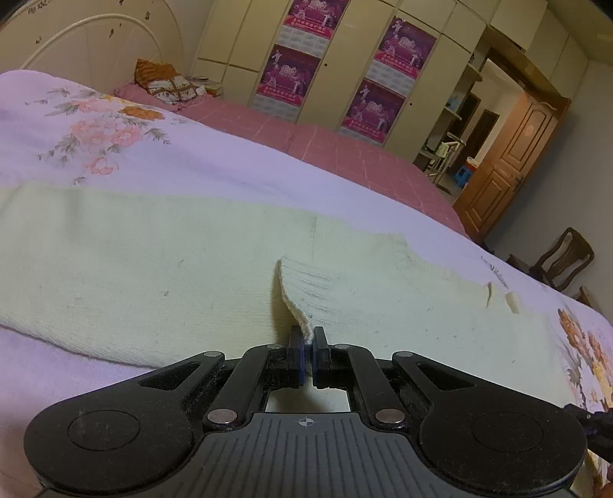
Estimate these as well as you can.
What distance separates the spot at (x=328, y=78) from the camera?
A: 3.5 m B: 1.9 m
B: 1.9 m
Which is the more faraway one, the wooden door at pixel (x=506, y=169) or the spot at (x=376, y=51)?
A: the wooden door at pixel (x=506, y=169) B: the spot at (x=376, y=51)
A: the wooden door at pixel (x=506, y=169)
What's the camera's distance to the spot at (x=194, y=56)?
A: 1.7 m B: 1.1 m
A: 1.7 m
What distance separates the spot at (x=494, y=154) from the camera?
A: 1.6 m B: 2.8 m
B: 2.8 m
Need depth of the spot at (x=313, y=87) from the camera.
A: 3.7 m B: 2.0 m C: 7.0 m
B: 2.0 m
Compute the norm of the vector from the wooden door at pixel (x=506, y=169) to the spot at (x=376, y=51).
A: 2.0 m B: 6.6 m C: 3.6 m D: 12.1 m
A: 2.0 m
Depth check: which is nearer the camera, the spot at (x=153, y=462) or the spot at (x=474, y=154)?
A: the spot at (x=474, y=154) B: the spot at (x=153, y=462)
B: the spot at (x=153, y=462)
